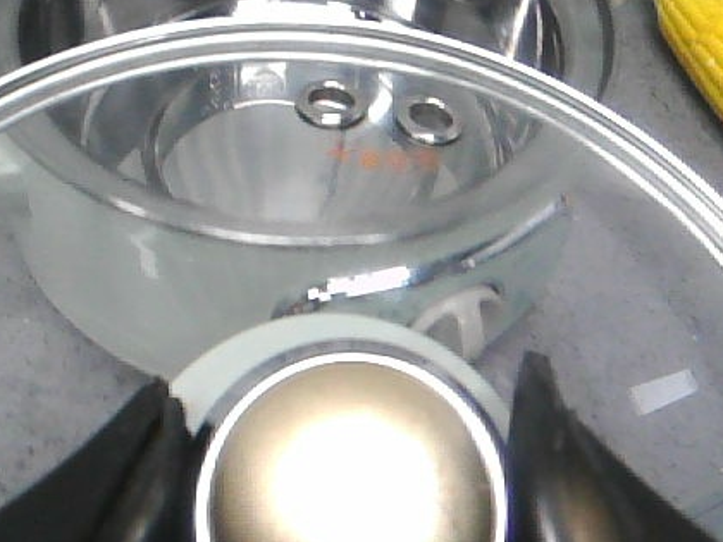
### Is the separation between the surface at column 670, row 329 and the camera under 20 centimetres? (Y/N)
N

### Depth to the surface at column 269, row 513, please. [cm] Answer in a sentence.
I'd estimate 10.3 centimetres.

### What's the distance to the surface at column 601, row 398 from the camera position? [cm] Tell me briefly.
Estimated at 38.4 centimetres.

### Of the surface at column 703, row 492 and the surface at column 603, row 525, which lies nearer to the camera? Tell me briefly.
the surface at column 603, row 525

